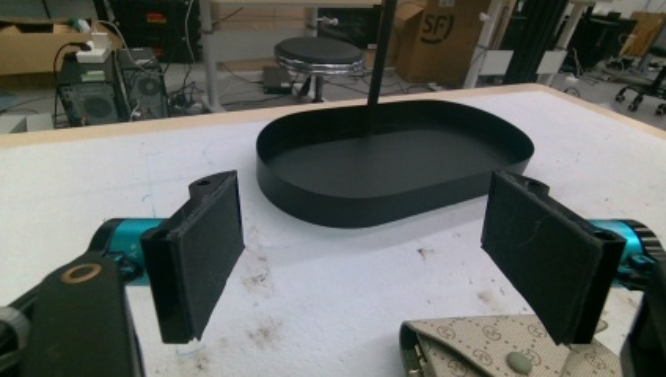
> Determine whether pixel <214, 248> is positioned farther from the camera than pixel <325, 296>. Answer yes or no.
No.
> Which one's further back, pixel <121, 60> or pixel <266, 296>?
Pixel <121, 60>.
> is the camera less than 600 centimetres away from pixel <468, 38>
Answer yes or no.
Yes.
> For the log: distance between pixel <266, 296> and pixel <325, 296>?
Around 3.7 centimetres.
> please estimate depth for pixel <110, 88>
Around 125.6 centimetres.
> Depth of pixel <344, 60> from the viewer?
Around 111.5 centimetres.
